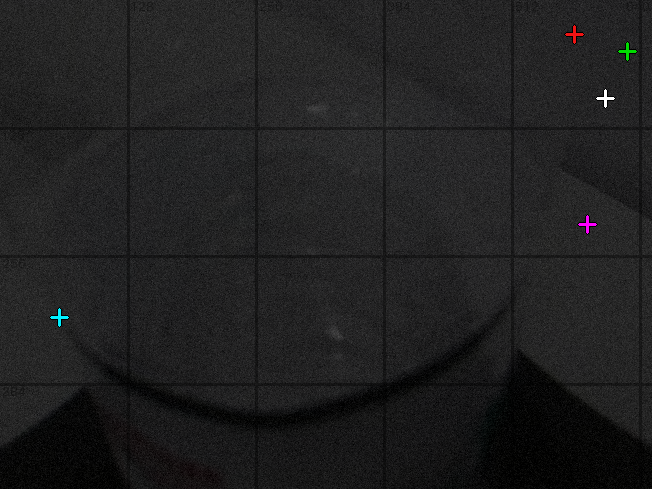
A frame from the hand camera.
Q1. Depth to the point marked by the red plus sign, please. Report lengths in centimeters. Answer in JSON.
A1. {"value_cm": 29.6}

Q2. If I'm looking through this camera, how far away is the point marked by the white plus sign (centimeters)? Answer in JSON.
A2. {"value_cm": 30.7}

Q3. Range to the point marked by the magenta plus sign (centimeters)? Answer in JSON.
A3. {"value_cm": 32.5}

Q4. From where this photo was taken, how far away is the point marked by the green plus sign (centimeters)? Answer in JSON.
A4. {"value_cm": 28.4}

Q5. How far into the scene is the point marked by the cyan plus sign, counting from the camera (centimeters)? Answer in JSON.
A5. {"value_cm": 28.6}

